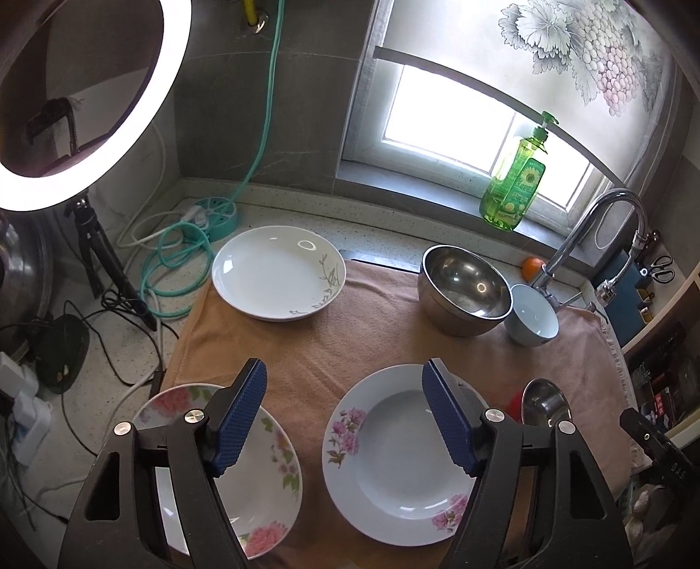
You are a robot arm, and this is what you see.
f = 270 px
The pink-flowered plate @ 280,482 has a depth from the camera of 19 cm.
The spot at 148,378 has a depth from the camera of 25 cm.
The spot at 524,228 has a depth from the camera of 56 cm.
The blue-grey floral plate @ 394,460 has a depth from the camera of 24 cm.
The towel @ 376,324 has a depth from the camera of 35 cm.
The spot at 295,276 has a depth from the camera of 37 cm.
